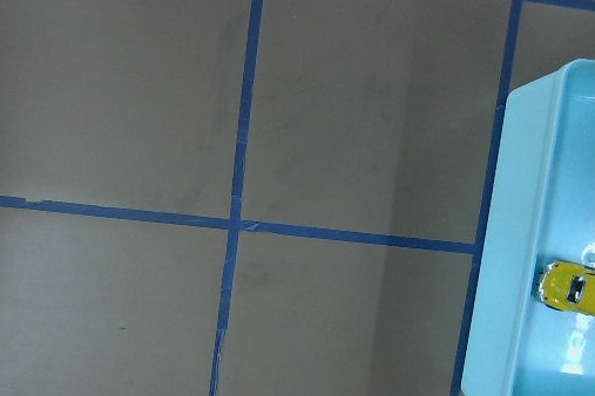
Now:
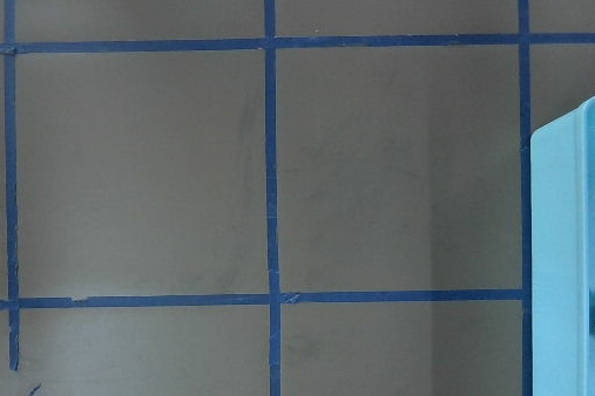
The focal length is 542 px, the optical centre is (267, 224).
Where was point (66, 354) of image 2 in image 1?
[15, 255]
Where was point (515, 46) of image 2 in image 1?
[508, 0]
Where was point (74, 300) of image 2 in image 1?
[28, 201]
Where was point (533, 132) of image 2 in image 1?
[511, 91]
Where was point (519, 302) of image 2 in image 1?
[469, 257]
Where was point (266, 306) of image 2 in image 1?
[225, 231]
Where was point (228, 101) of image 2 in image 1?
[210, 14]
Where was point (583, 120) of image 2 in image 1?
[562, 83]
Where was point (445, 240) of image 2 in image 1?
[409, 188]
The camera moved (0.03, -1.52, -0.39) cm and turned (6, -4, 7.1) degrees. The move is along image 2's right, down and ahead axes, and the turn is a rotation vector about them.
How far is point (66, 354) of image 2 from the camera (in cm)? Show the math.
Same point in image 1: (15, 255)
Lens distortion: small
With the camera's turn undone = (15, 255) rotated by (-6, 4, -7.1) degrees = (65, 339)
Shift in y = 339 - 354 = -15 px
Pixels from centre = 339 - 224 = 115 px
Depth = (focal length * move down - pixels from centre * move ahead) / shift = (542 * (-1.52) - 115 * (-0.39)) / (-15) = (-823.84 - (-44.85)) / (-15) = -778.99 / (-15) = 51.9 cm
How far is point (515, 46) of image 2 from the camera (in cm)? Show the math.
Same point in image 1: (508, 0)
Lens distortion: small
With the camera's turn undone = (508, 0) rotated by (-6, 4, -7.1) degrees = (518, 28)
Shift in y = 28 - 46 = -18 px
Pixels from centre = 28 - 224 = -196 px
Depth = (focal length * move down - pixels from centre * move ahead) / shift = (542 * (-1.52) - (-196) * (-0.39)) / (-18) = (-823.84 - 76.44) / (-18) = -900.28 / (-18) = 50.0 cm
